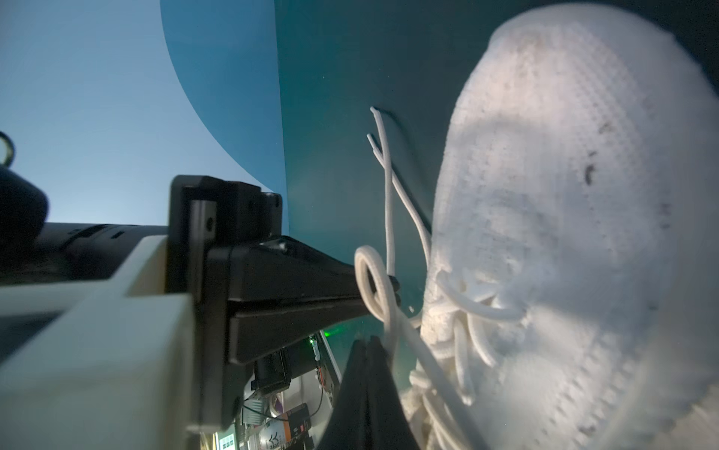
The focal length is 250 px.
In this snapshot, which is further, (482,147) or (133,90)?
(133,90)

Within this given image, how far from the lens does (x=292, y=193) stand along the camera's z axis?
575 mm

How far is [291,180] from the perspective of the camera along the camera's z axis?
567mm

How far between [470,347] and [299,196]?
453 millimetres

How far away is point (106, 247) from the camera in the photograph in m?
0.112

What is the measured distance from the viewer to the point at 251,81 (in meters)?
0.548

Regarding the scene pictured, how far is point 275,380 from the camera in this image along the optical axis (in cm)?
45.3

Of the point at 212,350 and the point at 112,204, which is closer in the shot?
the point at 212,350

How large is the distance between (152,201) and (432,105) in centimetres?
64.2

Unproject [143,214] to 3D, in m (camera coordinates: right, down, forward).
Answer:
(-0.483, 0.019, 0.552)

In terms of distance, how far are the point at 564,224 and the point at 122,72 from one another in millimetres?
680

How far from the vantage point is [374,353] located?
7.4cm

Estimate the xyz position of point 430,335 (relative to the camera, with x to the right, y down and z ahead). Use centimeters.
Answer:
(3.2, 5.7, 12.0)

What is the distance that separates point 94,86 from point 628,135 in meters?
0.704

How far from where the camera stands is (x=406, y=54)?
17.5 cm

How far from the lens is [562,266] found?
7.9cm

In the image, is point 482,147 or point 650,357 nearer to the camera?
point 650,357

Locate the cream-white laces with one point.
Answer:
(459,299)
